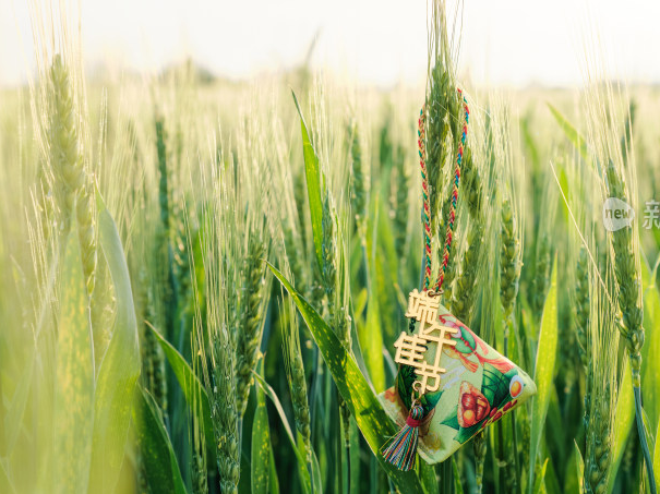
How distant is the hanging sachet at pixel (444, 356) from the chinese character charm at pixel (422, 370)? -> Approximately 1.2 centimetres
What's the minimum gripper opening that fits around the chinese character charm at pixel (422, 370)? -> Approximately 2.2 centimetres
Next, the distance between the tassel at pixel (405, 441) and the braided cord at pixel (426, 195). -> Approximately 11.1 centimetres
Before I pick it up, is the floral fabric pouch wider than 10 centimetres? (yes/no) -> No
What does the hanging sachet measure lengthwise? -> Approximately 16.7 centimetres
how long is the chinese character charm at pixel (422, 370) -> Approximately 8.1 centimetres
